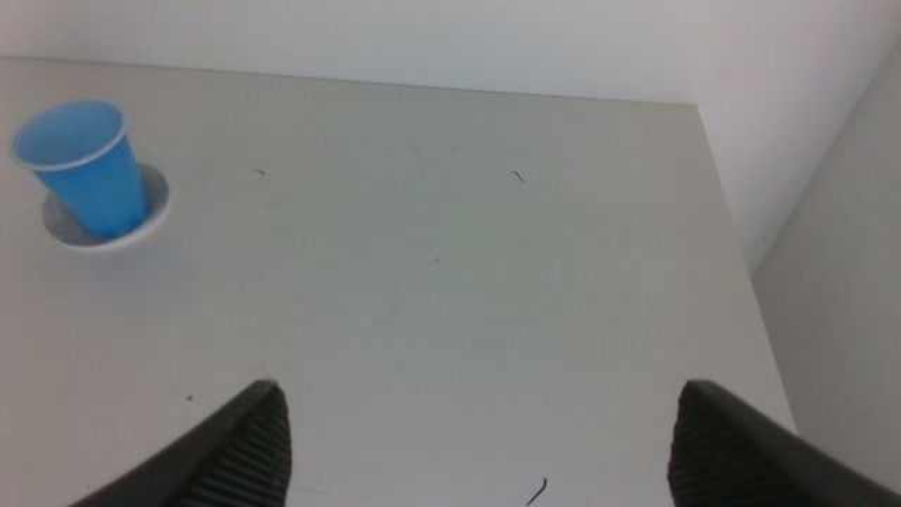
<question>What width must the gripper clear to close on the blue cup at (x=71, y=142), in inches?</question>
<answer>2.4in.</answer>
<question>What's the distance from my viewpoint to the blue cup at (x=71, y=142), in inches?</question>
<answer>16.6in.</answer>
